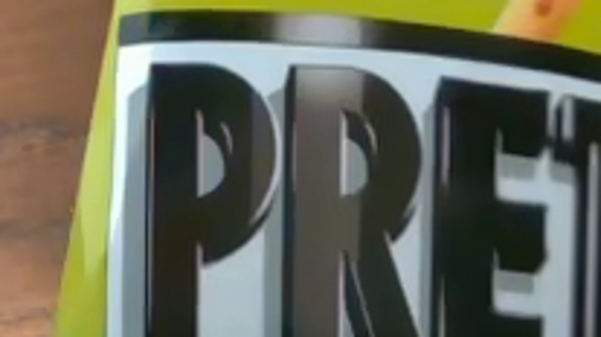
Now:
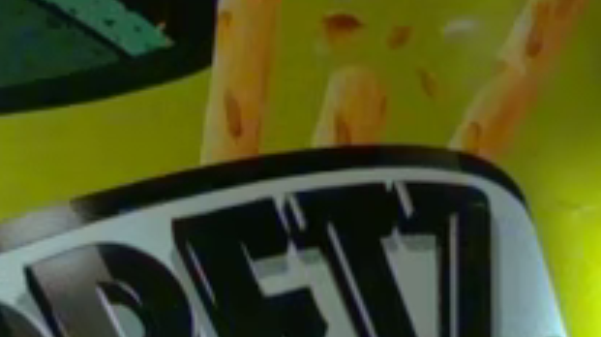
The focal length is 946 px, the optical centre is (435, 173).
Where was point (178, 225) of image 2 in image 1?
moved
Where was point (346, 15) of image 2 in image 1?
moved
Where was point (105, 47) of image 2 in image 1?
moved
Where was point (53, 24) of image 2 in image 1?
moved
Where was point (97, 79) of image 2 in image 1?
moved
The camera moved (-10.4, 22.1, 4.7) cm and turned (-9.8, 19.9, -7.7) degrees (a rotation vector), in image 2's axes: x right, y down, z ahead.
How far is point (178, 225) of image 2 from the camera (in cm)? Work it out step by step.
In image 1: it moved, so can't triangulate
Depth by eye: about 8.9 cm
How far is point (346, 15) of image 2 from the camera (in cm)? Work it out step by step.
In image 1: it moved, so can't triangulate
Depth by eye: about 9.0 cm
